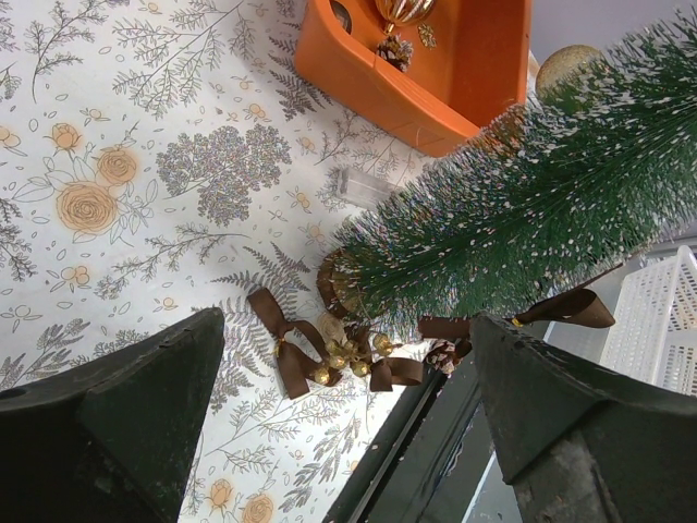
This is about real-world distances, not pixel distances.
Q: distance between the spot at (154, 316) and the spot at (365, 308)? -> 17cm
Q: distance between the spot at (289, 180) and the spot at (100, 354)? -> 22cm
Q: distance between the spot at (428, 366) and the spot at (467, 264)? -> 29cm
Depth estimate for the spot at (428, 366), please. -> 50cm
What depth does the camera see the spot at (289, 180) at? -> 42cm
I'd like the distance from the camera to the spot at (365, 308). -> 35cm
